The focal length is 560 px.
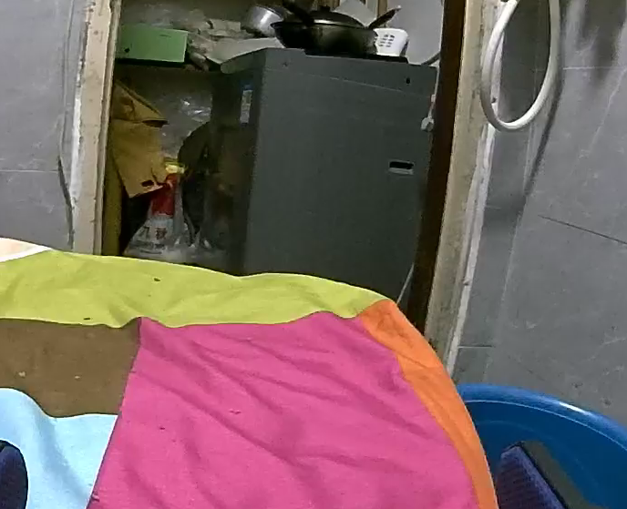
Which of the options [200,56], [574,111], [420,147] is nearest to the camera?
[574,111]

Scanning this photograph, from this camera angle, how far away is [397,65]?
1361 mm

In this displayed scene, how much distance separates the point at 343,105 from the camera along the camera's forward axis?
52.28 inches

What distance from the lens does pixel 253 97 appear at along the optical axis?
1.297m

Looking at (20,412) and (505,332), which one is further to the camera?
(505,332)

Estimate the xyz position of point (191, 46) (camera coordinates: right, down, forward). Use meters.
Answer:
(-0.431, -0.768, 1.921)

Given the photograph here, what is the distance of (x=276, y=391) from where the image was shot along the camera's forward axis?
30.5cm

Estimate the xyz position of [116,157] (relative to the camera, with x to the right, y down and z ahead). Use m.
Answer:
(-0.624, -0.315, 1.693)

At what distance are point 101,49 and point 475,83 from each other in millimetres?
693

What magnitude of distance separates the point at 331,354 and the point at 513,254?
0.847m

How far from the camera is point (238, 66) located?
1445 mm

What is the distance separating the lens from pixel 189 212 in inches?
72.48

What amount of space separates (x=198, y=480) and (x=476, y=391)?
41.0 cm

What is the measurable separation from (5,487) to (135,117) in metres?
1.774

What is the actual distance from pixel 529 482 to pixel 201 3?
220.5 cm

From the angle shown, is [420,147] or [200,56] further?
[200,56]

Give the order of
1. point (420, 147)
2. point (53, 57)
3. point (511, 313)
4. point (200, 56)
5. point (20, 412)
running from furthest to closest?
point (200, 56) → point (420, 147) → point (511, 313) → point (53, 57) → point (20, 412)

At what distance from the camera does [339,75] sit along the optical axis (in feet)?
4.281

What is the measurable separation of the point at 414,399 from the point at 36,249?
1.288 feet

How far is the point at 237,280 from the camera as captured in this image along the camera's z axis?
509 millimetres

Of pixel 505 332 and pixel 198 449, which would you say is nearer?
pixel 198 449

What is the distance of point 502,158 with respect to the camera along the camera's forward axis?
1.061 meters

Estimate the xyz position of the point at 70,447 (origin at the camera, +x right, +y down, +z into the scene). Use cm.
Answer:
(-10.3, 8.3, 21.3)
